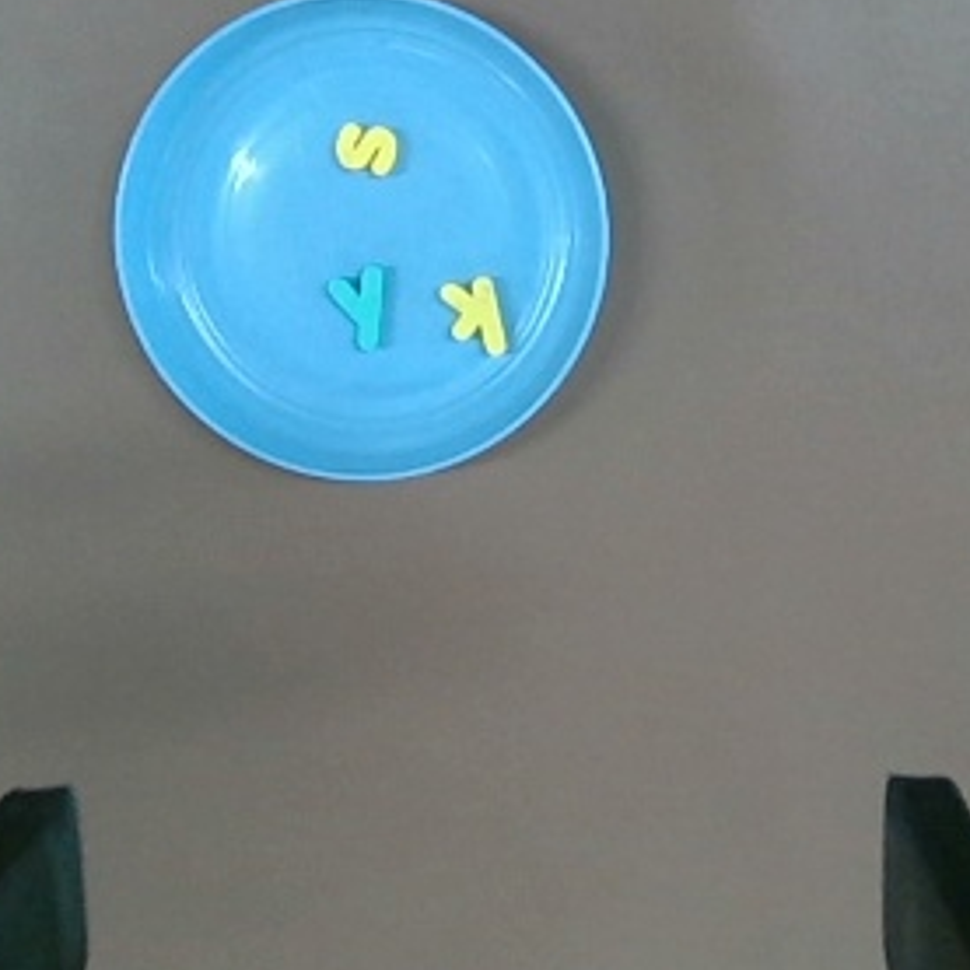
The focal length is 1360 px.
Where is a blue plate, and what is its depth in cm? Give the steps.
Pixel: (302, 253)
Edges: (117, 234), (607, 234)
Size in the image = 607 - 117 = 490 px
True size ≈ 19.7 cm
Depth = focal length × true size / size in the image = 1360 × 19.7 / 490 = 54.7 cm
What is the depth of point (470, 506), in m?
0.579
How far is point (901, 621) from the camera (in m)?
0.585
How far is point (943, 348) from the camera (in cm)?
57.4
